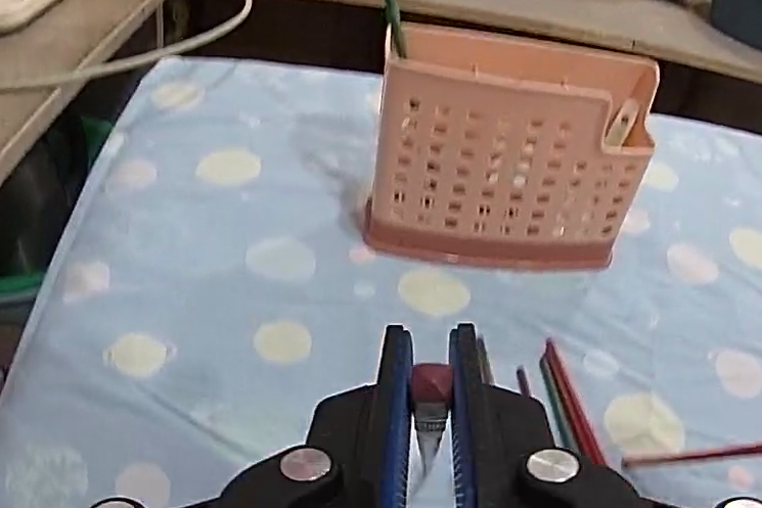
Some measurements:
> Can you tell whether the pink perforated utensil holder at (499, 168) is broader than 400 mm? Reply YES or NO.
NO
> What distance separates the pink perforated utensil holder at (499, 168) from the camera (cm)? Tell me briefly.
The pink perforated utensil holder at (499, 168) lies at roughly 39.9 cm from the camera.
